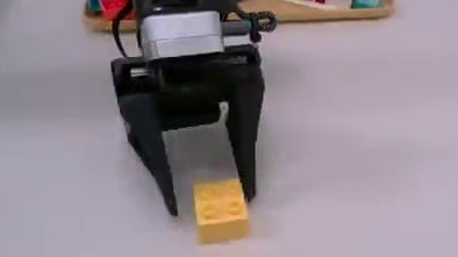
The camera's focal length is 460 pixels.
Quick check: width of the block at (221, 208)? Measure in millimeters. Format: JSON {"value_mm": 33}
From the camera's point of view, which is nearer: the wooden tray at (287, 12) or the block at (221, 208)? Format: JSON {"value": "block"}
